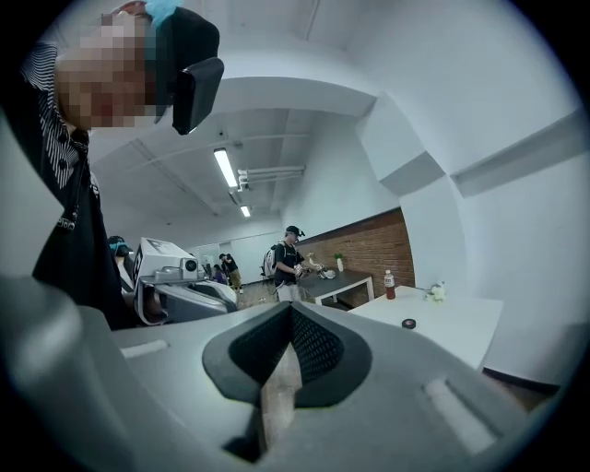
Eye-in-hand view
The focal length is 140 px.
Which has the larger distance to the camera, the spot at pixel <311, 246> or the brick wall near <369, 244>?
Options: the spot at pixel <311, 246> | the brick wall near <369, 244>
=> the spot at pixel <311, 246>
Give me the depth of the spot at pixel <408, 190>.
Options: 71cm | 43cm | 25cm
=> 71cm
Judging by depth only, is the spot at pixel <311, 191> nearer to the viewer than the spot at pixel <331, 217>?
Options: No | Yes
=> No
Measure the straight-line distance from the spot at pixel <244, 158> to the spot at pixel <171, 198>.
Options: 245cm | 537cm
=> 245cm
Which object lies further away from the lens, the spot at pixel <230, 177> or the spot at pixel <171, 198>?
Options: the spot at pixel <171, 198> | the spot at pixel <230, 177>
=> the spot at pixel <171, 198>
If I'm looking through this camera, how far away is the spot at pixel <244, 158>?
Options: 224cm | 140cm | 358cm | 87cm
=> 224cm
